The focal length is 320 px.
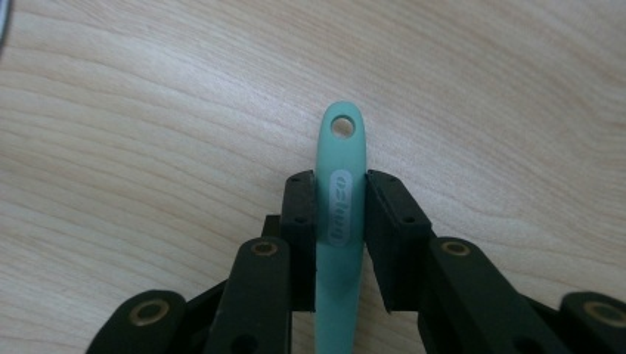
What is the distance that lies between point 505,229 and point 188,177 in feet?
0.404

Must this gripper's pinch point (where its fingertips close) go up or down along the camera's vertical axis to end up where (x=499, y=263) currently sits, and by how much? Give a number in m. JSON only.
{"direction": "down", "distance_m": 0.027}

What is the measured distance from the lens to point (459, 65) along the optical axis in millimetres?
123

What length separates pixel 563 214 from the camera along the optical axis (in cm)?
12.2

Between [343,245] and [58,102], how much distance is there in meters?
0.123

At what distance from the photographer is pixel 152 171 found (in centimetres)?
12.3

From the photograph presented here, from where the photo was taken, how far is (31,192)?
0.124m

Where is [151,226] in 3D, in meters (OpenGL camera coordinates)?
(-0.062, -0.019, -0.123)

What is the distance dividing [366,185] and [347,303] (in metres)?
0.036

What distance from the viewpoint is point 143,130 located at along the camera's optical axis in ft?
0.407

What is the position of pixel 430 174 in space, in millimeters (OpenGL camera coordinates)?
(45, 1, -123)

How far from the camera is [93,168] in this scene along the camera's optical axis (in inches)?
4.87

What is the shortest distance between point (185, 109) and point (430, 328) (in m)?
0.110

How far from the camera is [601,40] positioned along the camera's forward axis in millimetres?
123

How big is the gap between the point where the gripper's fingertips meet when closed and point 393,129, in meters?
0.035

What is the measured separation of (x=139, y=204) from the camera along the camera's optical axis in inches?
4.85

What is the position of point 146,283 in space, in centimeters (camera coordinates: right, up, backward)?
(-6.3, -4.1, -12.2)

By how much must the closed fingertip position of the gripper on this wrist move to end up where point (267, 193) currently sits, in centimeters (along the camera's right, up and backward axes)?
(-2.6, 0.0, -1.1)

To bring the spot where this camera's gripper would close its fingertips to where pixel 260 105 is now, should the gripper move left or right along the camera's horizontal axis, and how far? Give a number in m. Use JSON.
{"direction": "left", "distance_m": 0.029}

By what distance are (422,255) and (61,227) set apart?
0.132 meters

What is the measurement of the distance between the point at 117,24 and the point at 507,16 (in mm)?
152

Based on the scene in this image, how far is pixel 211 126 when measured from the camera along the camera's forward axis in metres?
0.124
